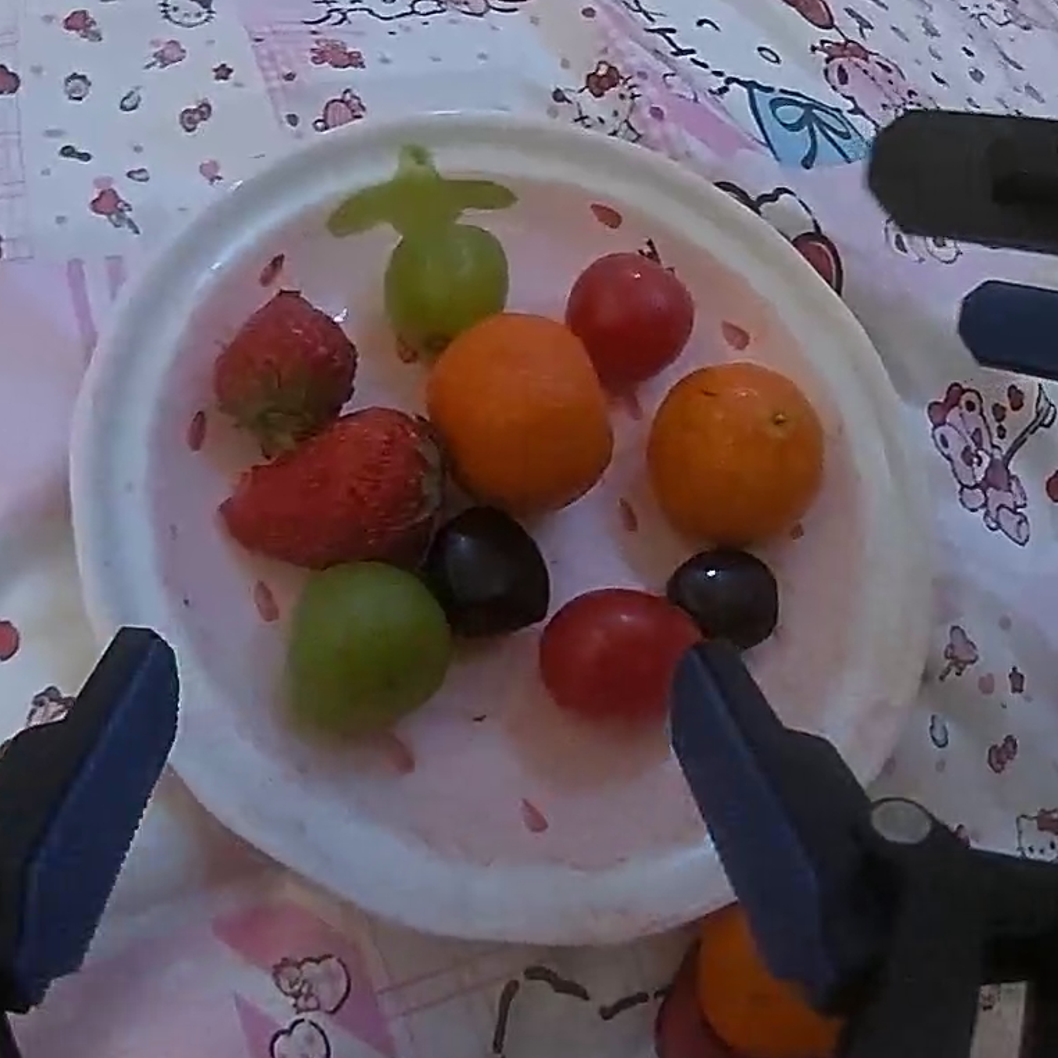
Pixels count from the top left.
Which horizontal direction in the image must a gripper holding the small red tomato seen at 611,649 go to deliver it to the green grape seen at 372,649, left or right?
=> Left
If the arm on the image's left takes whichever of the two is further left, which does it take, the green grape seen at 372,649 or the small red tomato seen at 611,649?
=> The green grape
